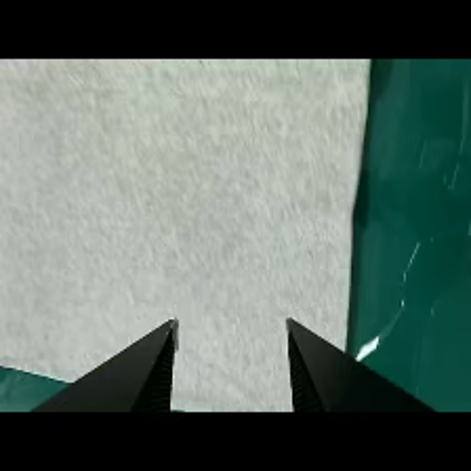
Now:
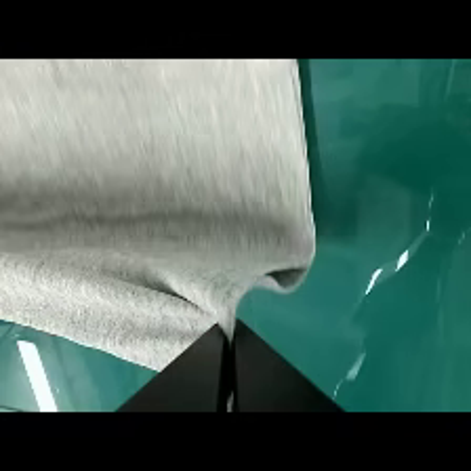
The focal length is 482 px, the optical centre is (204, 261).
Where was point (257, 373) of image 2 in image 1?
on the gripper
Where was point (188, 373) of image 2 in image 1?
on the gripper
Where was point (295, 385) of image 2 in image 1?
on the gripper
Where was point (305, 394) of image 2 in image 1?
on the gripper
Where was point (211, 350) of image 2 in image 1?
on the gripper
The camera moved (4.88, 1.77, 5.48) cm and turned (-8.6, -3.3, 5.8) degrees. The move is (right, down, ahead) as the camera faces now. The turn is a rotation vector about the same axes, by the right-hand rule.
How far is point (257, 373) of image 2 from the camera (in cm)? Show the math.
Same point in image 1: it moves with the camera, so can't triangulate
Depth ≈ 12.3 cm
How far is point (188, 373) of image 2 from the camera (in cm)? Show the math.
Same point in image 1: it moves with the camera, so can't triangulate
Depth ≈ 12.2 cm
